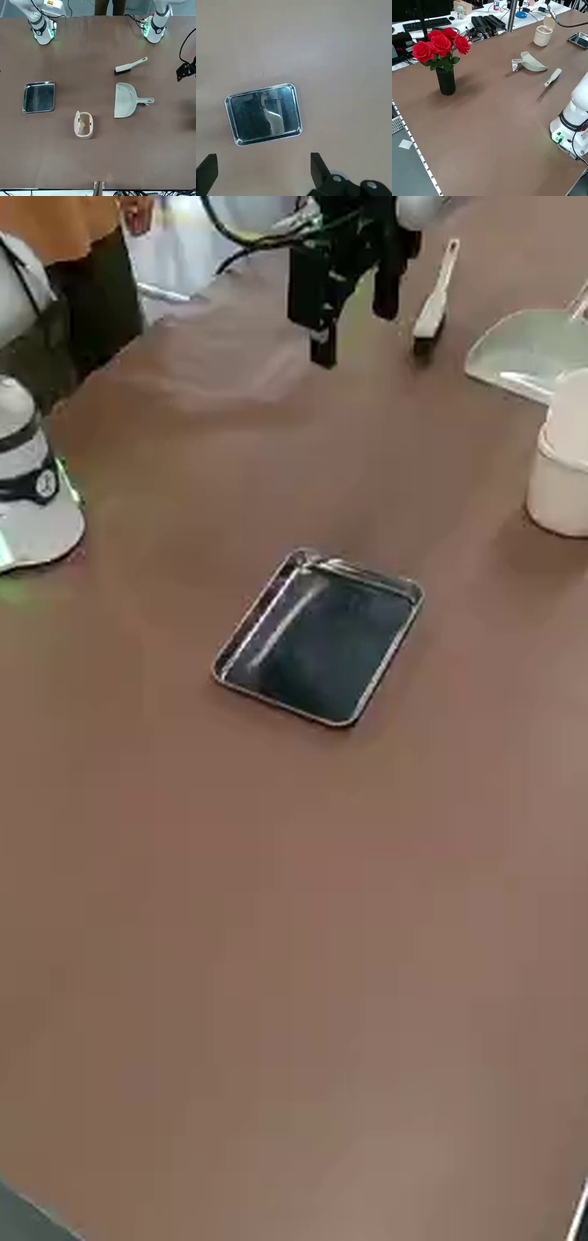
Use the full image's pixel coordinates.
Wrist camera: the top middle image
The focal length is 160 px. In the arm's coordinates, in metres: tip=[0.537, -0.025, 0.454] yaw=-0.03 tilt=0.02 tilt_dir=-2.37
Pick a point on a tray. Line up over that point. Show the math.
Tray: at (263, 115)
Spot straight below the gripper: (273, 98)
Error right in the image ≈ -0.038 m
Error up in the image ≈ -0.064 m
Image right, in the arm's axes = (cos(yaw), sin(yaw)) = (cos(-0.03), sin(-0.03)) = (1.000, -0.030)
Image up, in the arm's axes = (-sin(yaw), cos(yaw)) = (0.030, 1.000)
Move = error right * image right + error up * image up = -0.038 * (1.000, -0.030) + (-0.064) * (0.030, 1.000) = (-0.040, -0.063) m
New position = tip + move = (0.537, -0.025) + (-0.040, -0.063) = (0.497, -0.088) m
Distance to move = sqrt((-0.040)^2 + (-0.063)^2) = 0.075 m
Already lined up (within 0.02 m)? 0.075 >= 0.02, so no
